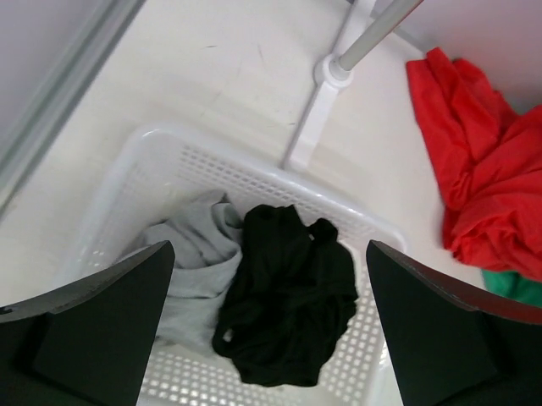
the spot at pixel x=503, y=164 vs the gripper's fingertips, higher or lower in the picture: higher
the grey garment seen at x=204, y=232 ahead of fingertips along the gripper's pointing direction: 12.8 centimetres
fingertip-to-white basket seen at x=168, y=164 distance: 27.0 centimetres
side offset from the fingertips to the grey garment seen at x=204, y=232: 7.4 centimetres left
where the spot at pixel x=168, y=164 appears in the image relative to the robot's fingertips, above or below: above
